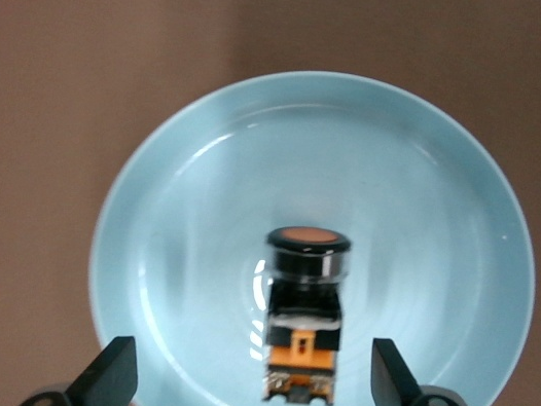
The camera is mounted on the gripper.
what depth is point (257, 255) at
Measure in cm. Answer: 17.5
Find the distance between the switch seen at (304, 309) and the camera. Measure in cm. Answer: 14.9
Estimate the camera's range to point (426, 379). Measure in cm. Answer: 18.1
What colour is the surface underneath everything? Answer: Brown
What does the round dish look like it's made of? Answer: Glossy ceramic or plastic
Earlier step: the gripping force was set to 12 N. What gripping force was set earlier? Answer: 12 N
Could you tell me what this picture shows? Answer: A push-button switch with black and orange parts is over a pale blue round plate on a brown surface, with two dark gripper fingers at the bottom edge.
